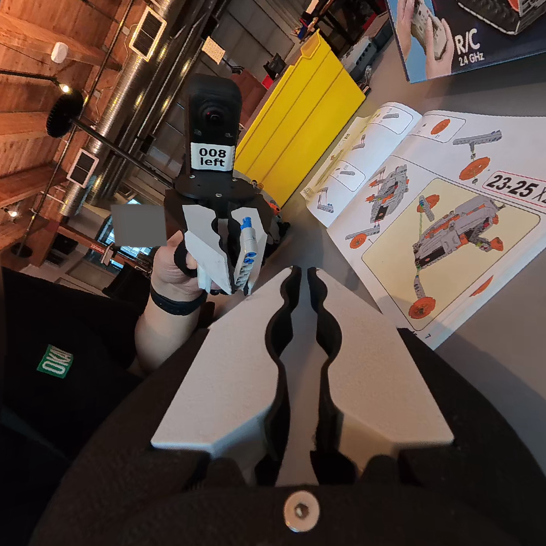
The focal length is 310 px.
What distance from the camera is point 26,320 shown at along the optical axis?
1.167 feet

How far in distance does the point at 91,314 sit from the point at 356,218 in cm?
38.2

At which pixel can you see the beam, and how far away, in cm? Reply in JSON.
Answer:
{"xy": [247, 249], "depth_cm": 17.7}

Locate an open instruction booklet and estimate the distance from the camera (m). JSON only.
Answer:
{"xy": [458, 224], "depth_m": 0.160}

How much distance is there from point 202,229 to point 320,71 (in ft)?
1.042

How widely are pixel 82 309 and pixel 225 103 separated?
332 mm

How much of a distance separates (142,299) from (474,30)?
8.831 ft

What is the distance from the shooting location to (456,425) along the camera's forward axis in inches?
2.40

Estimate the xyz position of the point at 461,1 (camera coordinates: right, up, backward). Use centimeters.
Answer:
(10.8, 15.4, -17.8)

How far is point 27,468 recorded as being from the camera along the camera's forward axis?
26.0 centimetres

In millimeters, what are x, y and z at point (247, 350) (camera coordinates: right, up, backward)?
(-7, -22, -87)

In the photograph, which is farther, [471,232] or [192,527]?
[471,232]

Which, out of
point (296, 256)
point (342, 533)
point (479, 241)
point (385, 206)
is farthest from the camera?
point (296, 256)

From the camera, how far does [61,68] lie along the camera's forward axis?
211.17 inches

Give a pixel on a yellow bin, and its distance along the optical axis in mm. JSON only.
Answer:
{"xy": [297, 116], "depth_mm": 456}

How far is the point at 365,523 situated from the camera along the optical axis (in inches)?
1.76

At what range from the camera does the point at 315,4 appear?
4797 mm

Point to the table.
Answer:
(538, 446)

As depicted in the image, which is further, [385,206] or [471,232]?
[385,206]

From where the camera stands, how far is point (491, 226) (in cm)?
14.1

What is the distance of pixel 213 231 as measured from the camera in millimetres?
248
